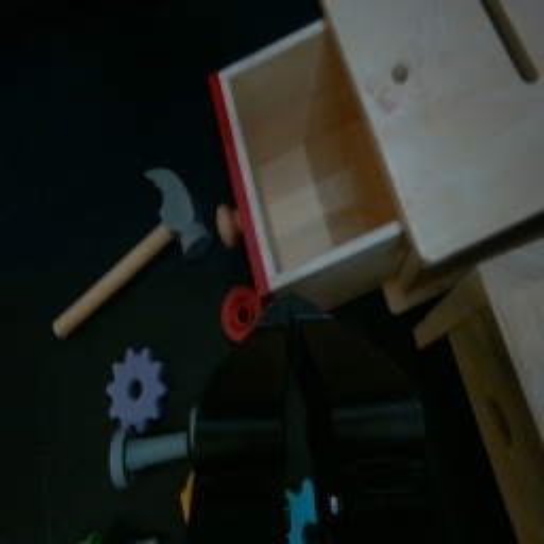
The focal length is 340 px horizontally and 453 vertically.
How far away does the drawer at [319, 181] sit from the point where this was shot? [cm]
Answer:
Roughly 27.6 cm from the viewpoint.
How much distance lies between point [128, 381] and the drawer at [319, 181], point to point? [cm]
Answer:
It's about 20.3 cm.
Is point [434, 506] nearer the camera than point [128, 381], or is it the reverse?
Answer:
point [434, 506]
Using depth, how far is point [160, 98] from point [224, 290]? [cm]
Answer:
I get 17.8 cm.
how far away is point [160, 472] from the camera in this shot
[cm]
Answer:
Around 26.4 cm.
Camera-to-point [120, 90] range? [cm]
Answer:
It's 36.2 cm away.
